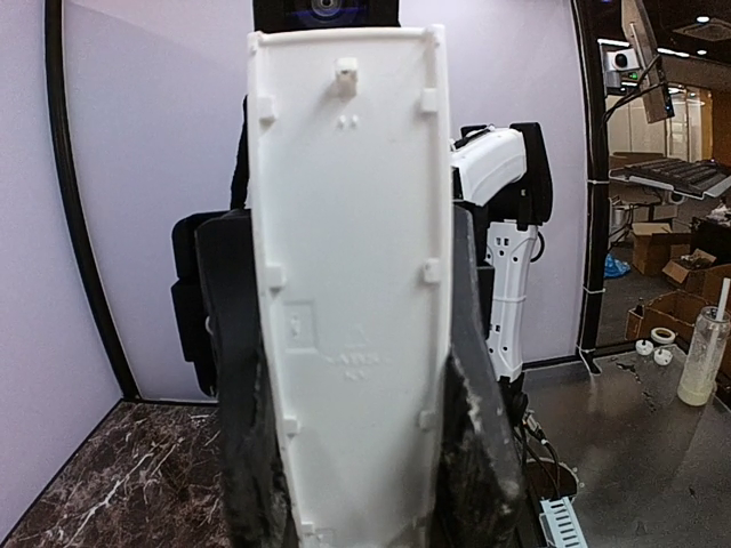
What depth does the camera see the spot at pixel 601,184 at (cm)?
That's 57 cm.

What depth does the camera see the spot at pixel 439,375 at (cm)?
That's 6 cm.

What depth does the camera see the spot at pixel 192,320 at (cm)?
That's 12 cm.

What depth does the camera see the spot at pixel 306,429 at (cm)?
That's 6 cm.

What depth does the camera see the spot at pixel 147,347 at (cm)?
That's 79 cm.

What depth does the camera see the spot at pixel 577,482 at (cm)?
That's 43 cm.

